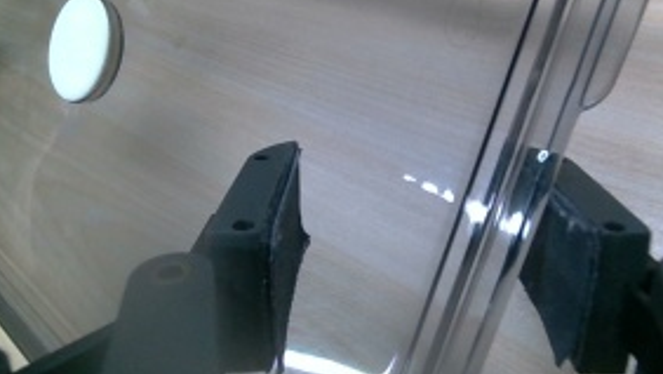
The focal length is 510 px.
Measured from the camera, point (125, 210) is 19.1 centimetres away.
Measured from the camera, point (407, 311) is 11.4 centimetres away.
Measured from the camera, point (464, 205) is 11.6 centimetres away.
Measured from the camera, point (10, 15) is 29.2 centimetres away.
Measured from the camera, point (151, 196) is 18.7 centimetres away.
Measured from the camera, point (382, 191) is 13.5 centimetres away.
